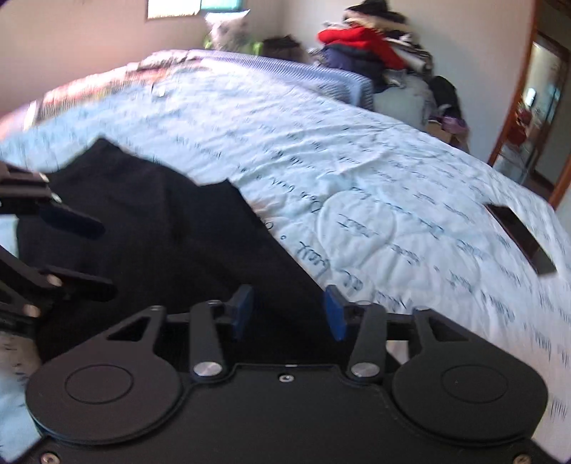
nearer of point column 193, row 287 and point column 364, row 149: point column 193, row 287
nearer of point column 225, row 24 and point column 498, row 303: point column 498, row 303
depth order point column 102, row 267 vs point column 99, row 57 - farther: point column 99, row 57
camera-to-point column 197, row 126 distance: 42 centimeters
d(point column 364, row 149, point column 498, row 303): 31 centimeters
